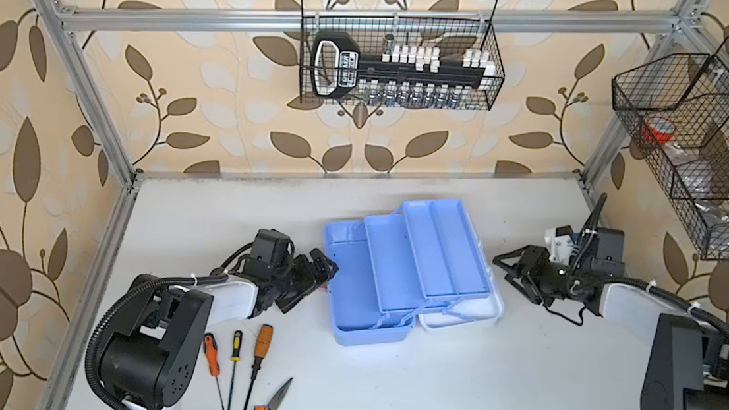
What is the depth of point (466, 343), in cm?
95.0
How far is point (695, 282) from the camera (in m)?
0.925
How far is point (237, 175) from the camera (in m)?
1.246
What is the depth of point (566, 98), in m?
1.094
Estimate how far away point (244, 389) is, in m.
0.891
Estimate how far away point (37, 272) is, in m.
0.913
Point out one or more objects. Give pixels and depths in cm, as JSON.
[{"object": "aluminium frame", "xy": [674, 25], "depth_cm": 92.7}, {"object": "black socket set holder", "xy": [402, 75], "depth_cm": 85.2}, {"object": "red capped clear bottle", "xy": [660, 133], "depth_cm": 82.1}]
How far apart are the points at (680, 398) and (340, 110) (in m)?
0.834
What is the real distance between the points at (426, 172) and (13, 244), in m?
0.914
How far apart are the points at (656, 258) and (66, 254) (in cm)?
124.2
